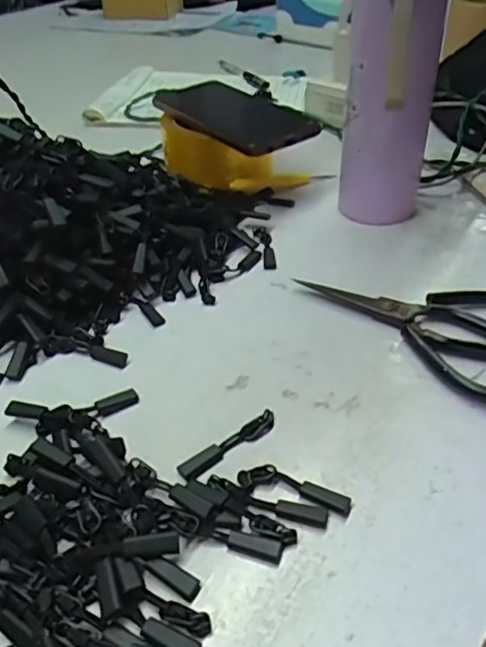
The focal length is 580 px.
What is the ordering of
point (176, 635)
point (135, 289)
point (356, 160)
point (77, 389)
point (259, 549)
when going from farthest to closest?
point (356, 160) > point (135, 289) > point (77, 389) > point (259, 549) > point (176, 635)

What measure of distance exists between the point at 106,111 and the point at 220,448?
0.502 m

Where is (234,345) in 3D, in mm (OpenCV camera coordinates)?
(-5, 14, 366)

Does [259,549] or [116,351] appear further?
[116,351]

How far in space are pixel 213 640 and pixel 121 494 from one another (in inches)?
3.00

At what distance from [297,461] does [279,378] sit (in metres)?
0.059

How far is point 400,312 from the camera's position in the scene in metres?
0.371

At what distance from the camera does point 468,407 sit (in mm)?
319

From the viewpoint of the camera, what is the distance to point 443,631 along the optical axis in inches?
9.17

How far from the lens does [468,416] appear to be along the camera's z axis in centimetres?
31.4

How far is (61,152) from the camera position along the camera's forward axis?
1.259 ft

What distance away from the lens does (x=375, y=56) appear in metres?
0.386

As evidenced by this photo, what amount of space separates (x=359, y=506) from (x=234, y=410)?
8.6 centimetres

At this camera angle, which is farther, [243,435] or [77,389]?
[77,389]

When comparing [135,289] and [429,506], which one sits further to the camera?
[135,289]

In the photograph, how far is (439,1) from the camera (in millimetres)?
370

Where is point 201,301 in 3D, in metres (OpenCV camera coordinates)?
(-0.028, -0.015, 0.401)

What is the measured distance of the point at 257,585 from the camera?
0.249 meters

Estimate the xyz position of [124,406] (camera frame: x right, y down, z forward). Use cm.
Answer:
(-6.6, 4.6, 32.8)

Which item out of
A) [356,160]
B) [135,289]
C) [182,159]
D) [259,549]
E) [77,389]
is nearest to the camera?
[259,549]

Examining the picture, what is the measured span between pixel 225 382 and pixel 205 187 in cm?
23.7

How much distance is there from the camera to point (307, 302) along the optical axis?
15.60 inches

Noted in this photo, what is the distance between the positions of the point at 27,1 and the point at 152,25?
4.010 ft
